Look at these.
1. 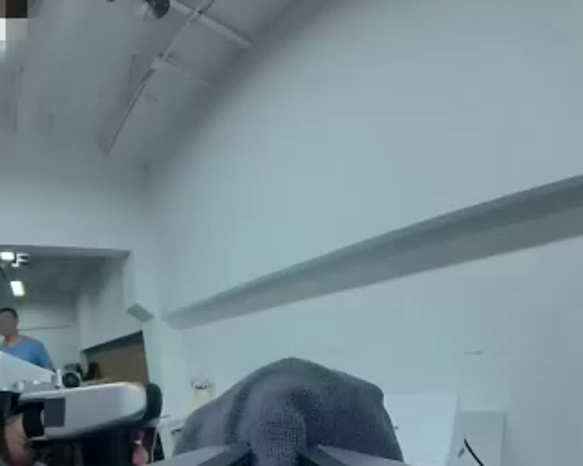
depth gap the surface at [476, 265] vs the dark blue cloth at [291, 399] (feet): 2.8
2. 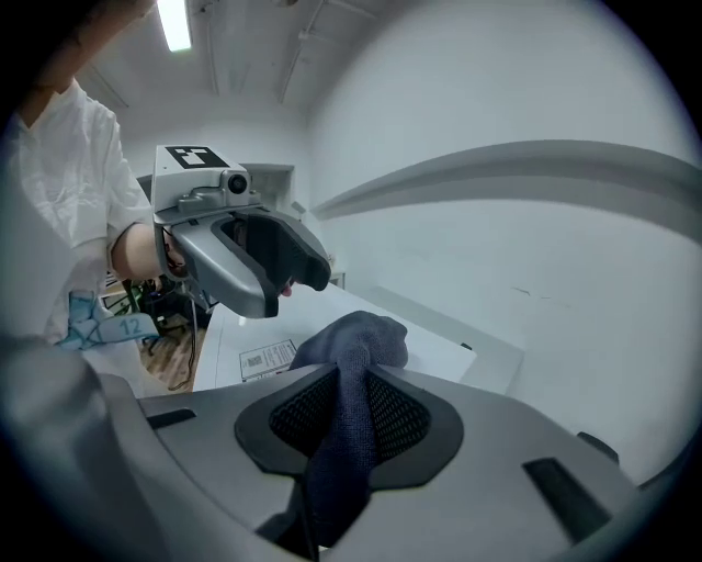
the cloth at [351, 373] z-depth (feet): 0.3
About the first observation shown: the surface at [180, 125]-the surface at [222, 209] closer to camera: surface at [222, 209]
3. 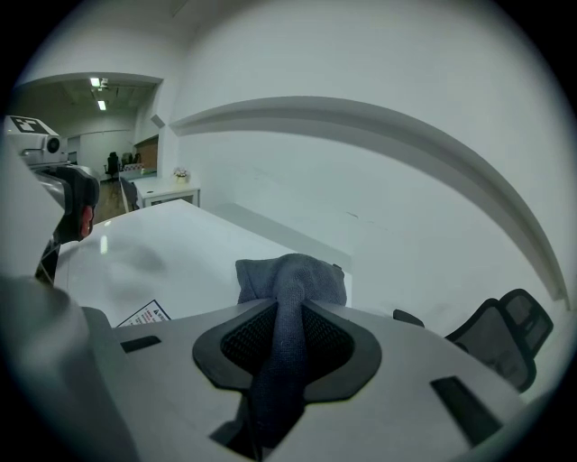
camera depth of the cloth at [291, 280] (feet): 0.4
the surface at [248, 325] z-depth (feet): 0.2
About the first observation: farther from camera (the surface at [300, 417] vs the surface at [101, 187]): surface at [101, 187]
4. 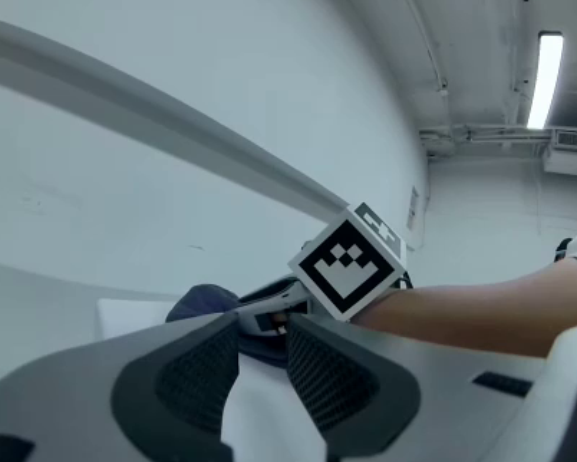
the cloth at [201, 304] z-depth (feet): 0.8
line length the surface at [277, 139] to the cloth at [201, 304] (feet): 2.9
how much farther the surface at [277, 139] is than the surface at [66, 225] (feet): 1.4
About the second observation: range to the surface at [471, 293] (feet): 2.2
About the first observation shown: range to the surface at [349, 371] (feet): 3.9
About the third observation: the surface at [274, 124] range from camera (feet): 2.4
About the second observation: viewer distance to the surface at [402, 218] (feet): 3.2
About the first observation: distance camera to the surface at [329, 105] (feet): 4.4
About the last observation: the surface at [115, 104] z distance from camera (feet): 1.9
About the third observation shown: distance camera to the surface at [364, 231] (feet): 2.3
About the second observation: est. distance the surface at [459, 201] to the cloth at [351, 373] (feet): 2.9
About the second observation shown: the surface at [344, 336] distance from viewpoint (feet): 0.4
